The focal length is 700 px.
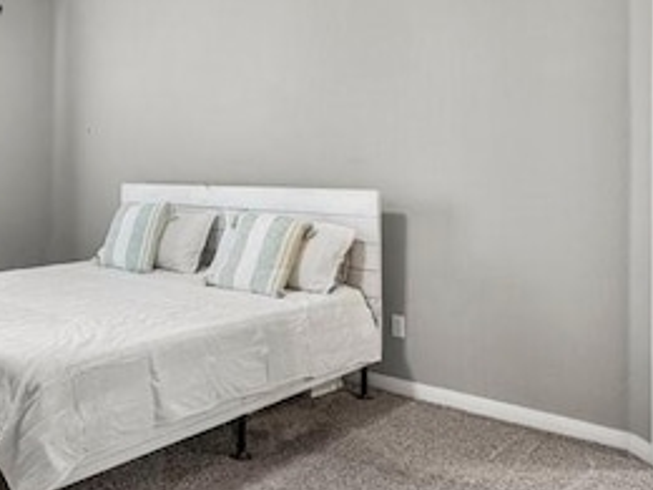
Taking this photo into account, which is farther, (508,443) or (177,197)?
(177,197)

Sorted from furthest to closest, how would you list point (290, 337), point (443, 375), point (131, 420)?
point (443, 375) > point (290, 337) > point (131, 420)

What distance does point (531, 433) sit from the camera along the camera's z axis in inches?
142

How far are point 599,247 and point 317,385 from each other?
4.65ft

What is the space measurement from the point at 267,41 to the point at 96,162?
1859mm

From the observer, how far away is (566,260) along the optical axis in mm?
3552

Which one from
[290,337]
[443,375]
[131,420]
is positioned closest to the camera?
[131,420]

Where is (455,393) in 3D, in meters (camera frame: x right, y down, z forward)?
(0.60, 0.73, 3.89)

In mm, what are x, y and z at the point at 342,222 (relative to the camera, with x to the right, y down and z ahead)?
(56, -134, 3928)

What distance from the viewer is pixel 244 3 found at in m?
4.37

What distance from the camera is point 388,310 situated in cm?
404

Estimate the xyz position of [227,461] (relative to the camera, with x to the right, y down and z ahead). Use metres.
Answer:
(-0.44, 0.89, 3.01)

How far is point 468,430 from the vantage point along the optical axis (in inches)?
141

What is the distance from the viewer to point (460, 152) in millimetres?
3756

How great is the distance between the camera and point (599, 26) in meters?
3.36

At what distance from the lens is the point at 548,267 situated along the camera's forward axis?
3.60m

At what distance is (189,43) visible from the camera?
4.65m

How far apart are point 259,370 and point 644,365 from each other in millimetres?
1581

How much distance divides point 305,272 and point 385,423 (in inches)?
31.3

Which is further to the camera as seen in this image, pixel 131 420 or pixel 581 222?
pixel 581 222

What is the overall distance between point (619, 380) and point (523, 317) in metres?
0.45

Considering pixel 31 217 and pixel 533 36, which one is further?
pixel 31 217

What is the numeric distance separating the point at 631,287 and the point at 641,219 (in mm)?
301
